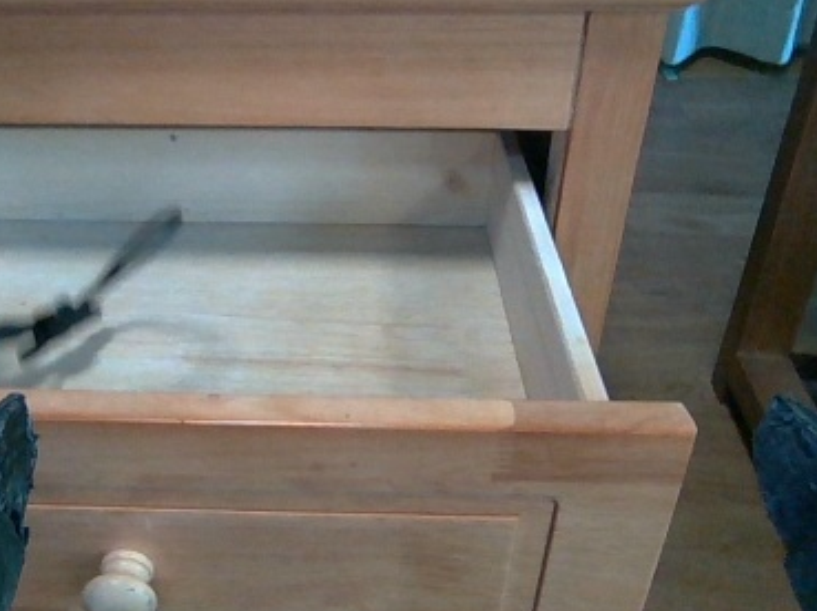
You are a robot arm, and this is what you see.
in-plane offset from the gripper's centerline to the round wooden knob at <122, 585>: Left: 0.070 m; down: 0.182 m.
